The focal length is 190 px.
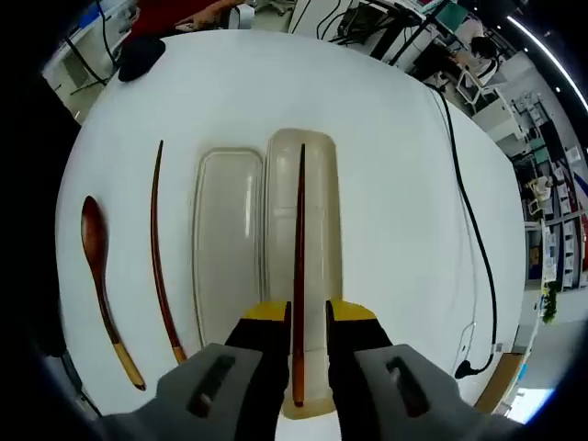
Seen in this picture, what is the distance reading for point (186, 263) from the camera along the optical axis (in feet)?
0.404

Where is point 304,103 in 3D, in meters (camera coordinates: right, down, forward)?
(0.002, -0.116, 0.177)

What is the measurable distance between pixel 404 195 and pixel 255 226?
15.2cm

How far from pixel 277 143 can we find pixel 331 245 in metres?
0.094

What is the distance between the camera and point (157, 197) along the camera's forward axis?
0.412 feet

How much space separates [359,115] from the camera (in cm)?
19.2

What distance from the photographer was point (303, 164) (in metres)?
0.147

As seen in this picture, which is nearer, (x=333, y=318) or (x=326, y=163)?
(x=333, y=318)

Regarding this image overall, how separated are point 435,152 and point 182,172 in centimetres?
30.3

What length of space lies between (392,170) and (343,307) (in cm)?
15.3

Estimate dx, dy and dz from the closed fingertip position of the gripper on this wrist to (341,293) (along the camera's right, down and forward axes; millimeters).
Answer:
(18, 4, 9)

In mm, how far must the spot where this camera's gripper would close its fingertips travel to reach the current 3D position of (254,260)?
53

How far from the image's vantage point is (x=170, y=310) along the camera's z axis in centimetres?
11.1

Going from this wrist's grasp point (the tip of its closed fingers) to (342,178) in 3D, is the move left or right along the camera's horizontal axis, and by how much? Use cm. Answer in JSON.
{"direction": "right", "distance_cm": 2.4}

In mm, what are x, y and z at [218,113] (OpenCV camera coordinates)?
(-80, -96, 152)

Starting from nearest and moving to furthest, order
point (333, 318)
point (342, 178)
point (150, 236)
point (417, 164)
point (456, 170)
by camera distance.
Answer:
point (333, 318) → point (150, 236) → point (342, 178) → point (417, 164) → point (456, 170)

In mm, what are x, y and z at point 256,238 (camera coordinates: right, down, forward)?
(-34, 17, 139)

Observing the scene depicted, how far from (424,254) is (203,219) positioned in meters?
0.214

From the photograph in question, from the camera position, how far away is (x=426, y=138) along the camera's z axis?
0.220 m

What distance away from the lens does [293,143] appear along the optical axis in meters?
0.146

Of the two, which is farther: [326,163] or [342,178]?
[342,178]

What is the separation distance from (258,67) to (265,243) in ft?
0.652

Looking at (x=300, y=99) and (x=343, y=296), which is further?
(x=300, y=99)

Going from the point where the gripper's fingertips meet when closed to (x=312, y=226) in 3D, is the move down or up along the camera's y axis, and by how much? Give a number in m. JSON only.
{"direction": "up", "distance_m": 0.048}

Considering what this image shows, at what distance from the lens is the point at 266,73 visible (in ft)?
0.576

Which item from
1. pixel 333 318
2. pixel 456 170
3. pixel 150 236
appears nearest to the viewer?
pixel 333 318

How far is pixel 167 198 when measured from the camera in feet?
0.420
